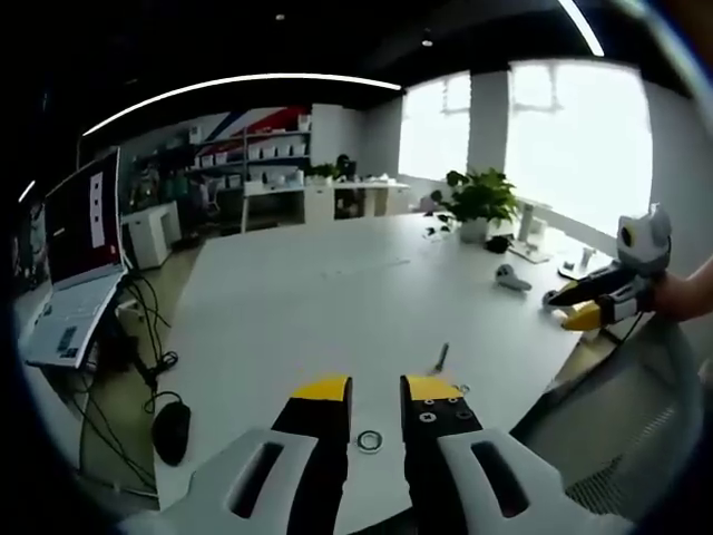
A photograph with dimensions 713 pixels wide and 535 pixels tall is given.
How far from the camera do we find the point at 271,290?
580mm

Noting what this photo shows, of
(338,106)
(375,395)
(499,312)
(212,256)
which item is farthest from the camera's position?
(338,106)

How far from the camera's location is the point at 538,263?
85.2 centimetres

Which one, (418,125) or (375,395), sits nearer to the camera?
(375,395)

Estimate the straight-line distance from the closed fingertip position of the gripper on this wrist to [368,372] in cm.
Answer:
26.9

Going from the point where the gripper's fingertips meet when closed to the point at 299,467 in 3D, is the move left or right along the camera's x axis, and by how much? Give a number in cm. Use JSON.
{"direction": "left", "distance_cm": 1.7}

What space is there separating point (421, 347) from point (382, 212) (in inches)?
131.07

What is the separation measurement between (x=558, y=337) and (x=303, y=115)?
5993 millimetres

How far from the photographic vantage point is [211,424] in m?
0.232

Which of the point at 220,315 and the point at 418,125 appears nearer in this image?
the point at 220,315

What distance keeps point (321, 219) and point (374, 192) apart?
1057 millimetres

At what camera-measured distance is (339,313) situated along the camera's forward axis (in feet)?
1.682

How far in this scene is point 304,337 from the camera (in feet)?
1.427

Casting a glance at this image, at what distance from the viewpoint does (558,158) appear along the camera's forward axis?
1688mm

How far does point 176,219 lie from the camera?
105.86 inches

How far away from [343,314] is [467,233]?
0.785 meters

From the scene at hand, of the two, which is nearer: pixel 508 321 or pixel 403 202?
pixel 508 321

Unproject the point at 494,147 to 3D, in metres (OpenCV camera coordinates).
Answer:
(1.459, -1.500, 2.296)

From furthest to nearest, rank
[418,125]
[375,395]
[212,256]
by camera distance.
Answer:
[418,125] → [212,256] → [375,395]

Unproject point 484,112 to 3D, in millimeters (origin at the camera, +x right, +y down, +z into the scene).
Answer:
(1393, -2009, 2226)

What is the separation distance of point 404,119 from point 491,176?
12.302ft

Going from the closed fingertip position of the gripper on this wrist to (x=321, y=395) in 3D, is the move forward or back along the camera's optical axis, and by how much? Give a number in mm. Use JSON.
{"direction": "back", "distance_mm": 38}

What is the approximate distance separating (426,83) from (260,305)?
171.37 inches

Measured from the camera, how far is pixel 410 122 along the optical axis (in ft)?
12.010

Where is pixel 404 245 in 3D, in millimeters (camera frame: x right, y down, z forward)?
(126, -104, 928)

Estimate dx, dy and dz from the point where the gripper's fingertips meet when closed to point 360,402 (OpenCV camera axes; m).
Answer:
(-0.016, 0.143, 0.188)

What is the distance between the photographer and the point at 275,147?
4.464 metres
